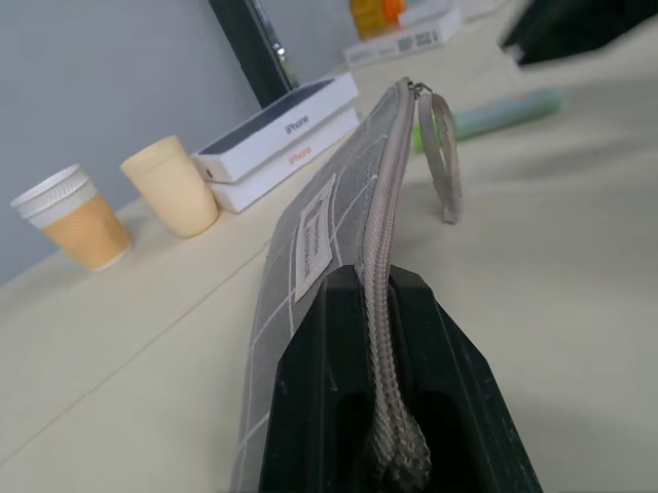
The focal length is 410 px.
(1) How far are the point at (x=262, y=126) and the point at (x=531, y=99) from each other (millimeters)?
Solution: 233
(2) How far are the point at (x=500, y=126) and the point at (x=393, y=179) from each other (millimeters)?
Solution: 238
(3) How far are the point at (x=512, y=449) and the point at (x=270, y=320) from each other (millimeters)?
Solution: 106
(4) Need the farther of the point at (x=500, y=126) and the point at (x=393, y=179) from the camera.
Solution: point at (x=500, y=126)
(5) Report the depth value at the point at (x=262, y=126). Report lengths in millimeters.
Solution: 392
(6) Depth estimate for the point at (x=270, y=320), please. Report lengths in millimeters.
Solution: 150
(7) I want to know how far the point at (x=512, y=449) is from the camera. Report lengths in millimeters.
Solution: 54
